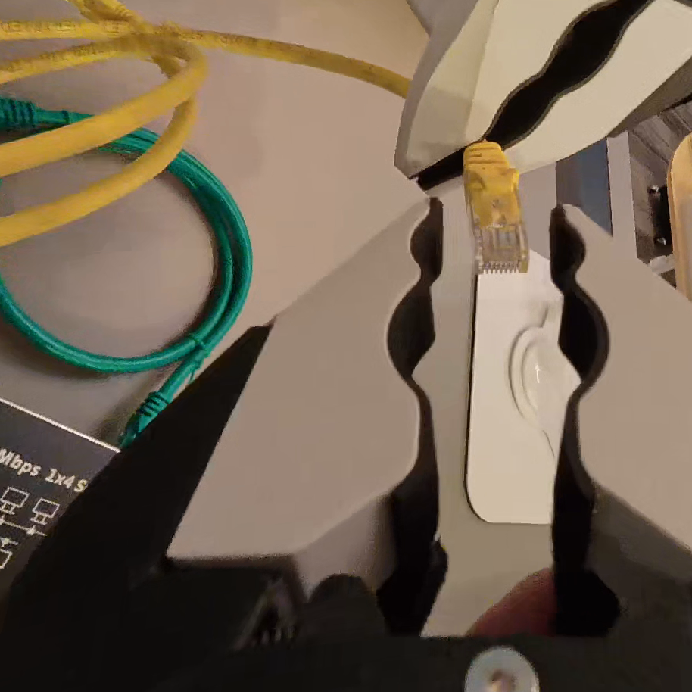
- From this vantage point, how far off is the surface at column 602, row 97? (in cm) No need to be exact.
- I'd estimate 15 cm.
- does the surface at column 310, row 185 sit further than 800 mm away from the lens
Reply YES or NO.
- NO
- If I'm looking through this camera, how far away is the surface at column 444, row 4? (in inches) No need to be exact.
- Close to 5 in.
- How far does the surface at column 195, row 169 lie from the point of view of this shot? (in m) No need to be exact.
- Roughly 0.32 m from the viewpoint.
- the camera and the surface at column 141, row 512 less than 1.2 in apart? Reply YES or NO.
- NO
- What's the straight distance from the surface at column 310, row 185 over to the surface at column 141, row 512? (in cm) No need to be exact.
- approx 32 cm
